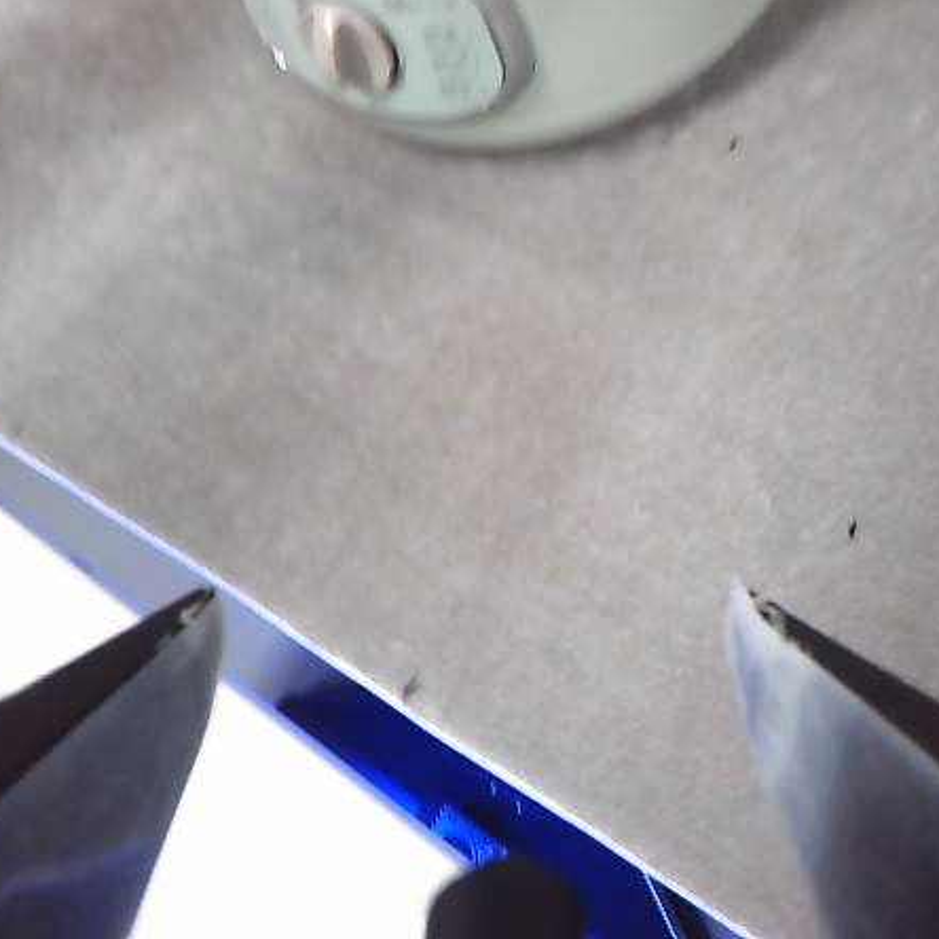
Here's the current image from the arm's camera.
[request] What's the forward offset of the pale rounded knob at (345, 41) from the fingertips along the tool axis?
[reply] 9.4in
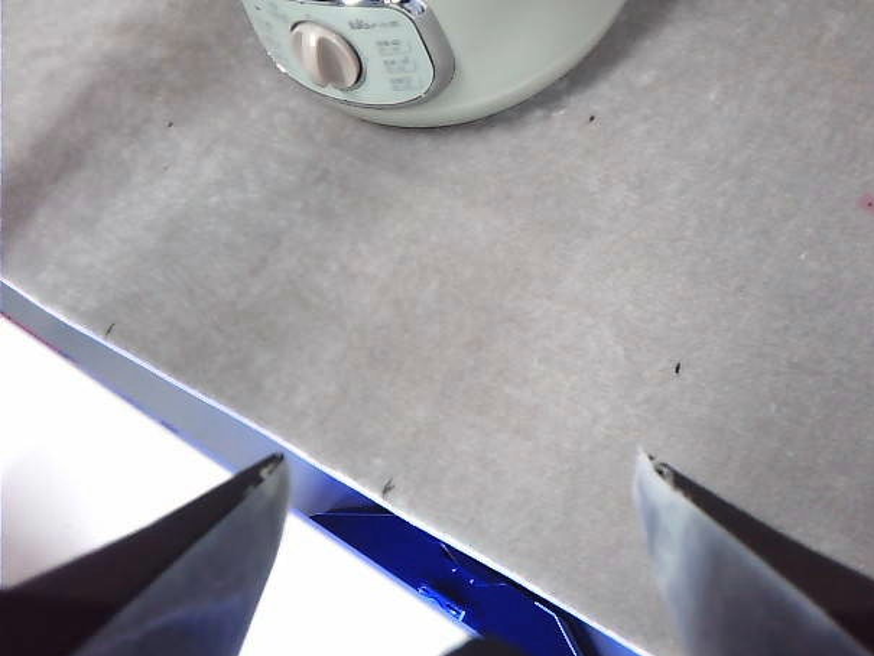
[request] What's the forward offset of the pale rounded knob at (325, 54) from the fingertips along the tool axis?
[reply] 9.7in
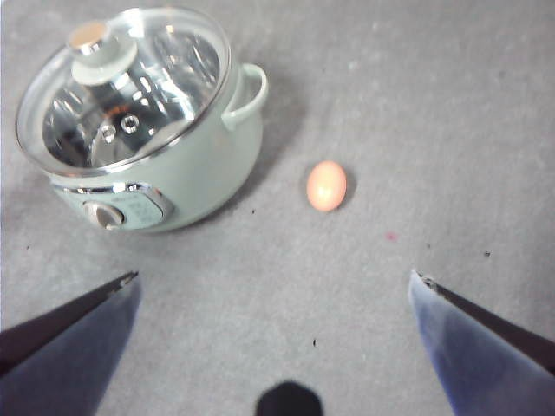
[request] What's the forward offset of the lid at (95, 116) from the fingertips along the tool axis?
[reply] 13.7in
